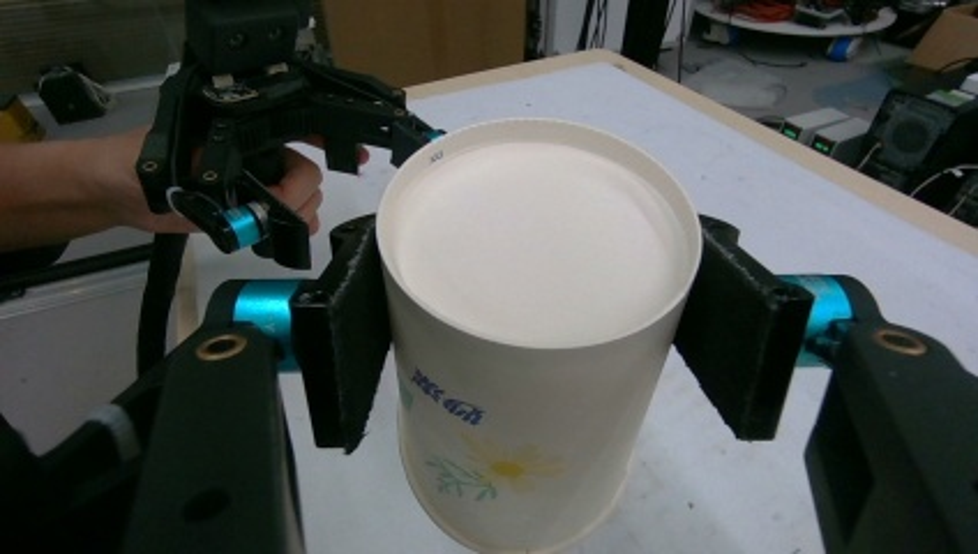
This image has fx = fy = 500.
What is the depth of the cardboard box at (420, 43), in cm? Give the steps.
Real size: about 71.0 cm
Endpoints: (330, 43), (522, 43)
Size in the image = 522 - 330 = 192 px
Depth = focal length * real size / size in the image = 500 * 71.0 / 192 = 184.9 cm
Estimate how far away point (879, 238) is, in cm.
37.3
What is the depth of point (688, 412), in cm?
26.8
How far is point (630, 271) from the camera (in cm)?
8.7
